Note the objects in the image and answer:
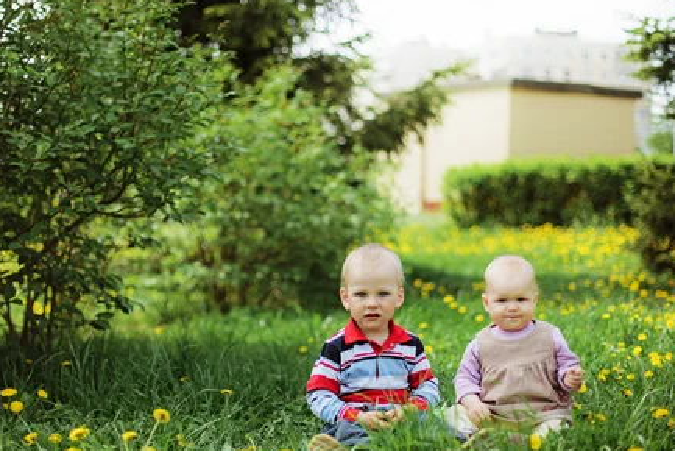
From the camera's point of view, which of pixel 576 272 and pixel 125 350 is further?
pixel 576 272

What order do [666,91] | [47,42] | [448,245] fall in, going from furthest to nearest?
[448,245] → [666,91] → [47,42]

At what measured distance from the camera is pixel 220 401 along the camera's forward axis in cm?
364

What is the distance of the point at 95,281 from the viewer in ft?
14.1

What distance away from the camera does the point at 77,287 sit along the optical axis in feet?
15.0

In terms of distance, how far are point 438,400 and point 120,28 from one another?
8.00ft

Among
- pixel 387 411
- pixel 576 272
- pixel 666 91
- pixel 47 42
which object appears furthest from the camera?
pixel 576 272

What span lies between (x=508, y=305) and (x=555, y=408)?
1.32 feet

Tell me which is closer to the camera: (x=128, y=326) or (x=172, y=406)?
(x=172, y=406)

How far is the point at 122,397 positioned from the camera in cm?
357

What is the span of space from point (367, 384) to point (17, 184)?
197 cm

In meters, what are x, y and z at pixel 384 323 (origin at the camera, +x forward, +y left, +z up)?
(3.11, -0.17, -0.36)

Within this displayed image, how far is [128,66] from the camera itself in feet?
13.6

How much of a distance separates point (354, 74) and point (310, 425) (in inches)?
268

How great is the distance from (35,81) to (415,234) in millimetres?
10240

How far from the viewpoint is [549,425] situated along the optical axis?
292 cm

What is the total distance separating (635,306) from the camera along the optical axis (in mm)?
5531

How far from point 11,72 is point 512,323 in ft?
7.46

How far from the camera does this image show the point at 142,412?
3.39 m

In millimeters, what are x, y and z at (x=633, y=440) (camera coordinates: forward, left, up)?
(2715, -934, -680)

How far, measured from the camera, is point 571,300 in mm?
6532

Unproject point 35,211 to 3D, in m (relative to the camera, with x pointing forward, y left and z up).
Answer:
(4.48, 1.63, 0.08)
